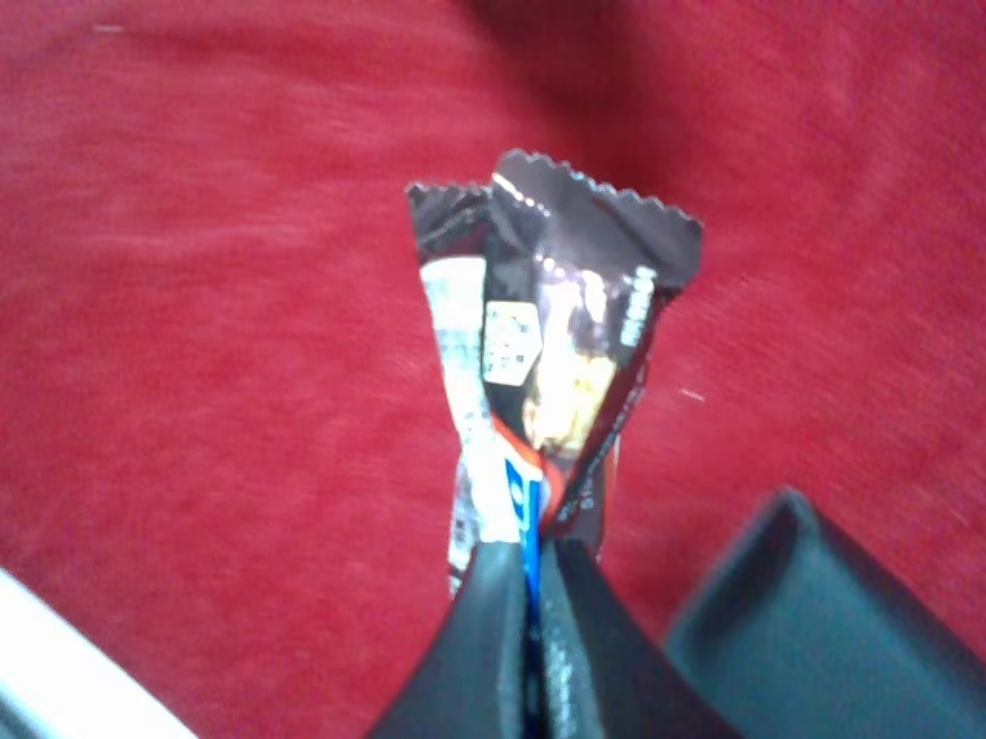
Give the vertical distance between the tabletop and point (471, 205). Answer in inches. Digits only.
7
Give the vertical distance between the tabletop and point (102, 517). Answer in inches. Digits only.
0
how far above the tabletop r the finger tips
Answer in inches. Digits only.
7
